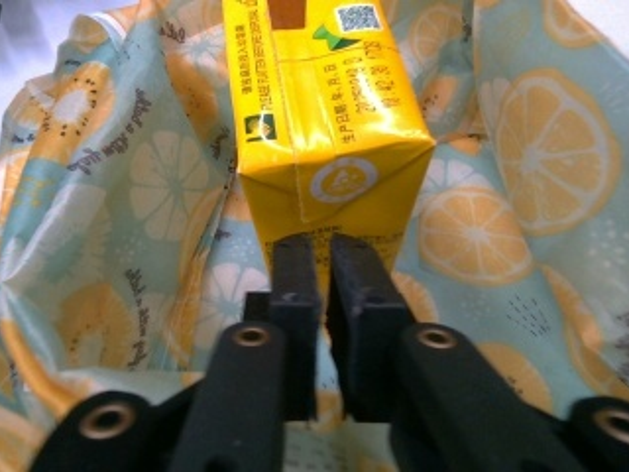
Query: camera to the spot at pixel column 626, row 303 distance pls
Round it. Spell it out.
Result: Twelve centimetres
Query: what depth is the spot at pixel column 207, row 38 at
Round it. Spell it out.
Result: Seventeen centimetres
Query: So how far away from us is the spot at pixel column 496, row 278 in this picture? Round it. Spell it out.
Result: Eighteen centimetres
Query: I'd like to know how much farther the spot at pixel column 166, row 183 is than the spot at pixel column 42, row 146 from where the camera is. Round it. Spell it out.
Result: Three centimetres
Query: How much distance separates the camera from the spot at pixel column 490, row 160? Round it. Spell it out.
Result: Twenty-one centimetres
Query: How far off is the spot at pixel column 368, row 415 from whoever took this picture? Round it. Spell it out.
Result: Eight centimetres
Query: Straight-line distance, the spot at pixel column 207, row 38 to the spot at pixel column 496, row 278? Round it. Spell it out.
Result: Sixteen centimetres
